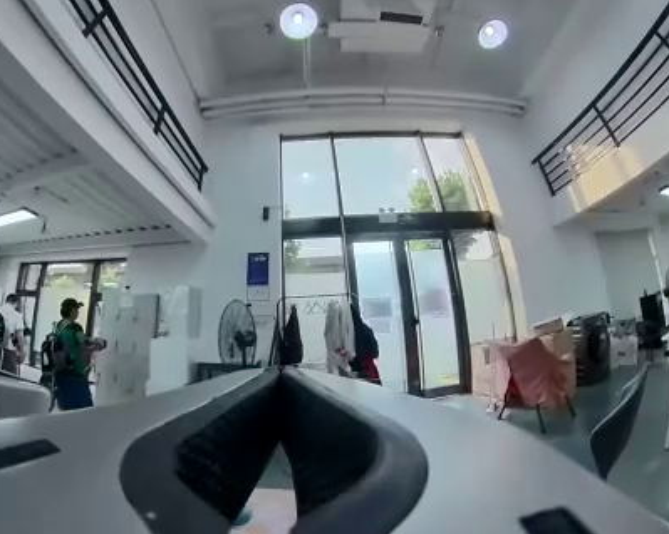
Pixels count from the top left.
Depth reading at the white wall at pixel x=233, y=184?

3.81 m

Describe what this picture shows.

A wide-angle view of a bright, high-ceilinged indoor space with tall windows and glass doors, upper-level railings, a clothes rack, chairs and a couple of people on the left.

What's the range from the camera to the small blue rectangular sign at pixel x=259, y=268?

3.51 m

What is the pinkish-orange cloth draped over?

The pinkish-orange cloth is draped over a chair.

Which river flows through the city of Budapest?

The Danube flows through Budapest.

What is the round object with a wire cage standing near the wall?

An electric fan

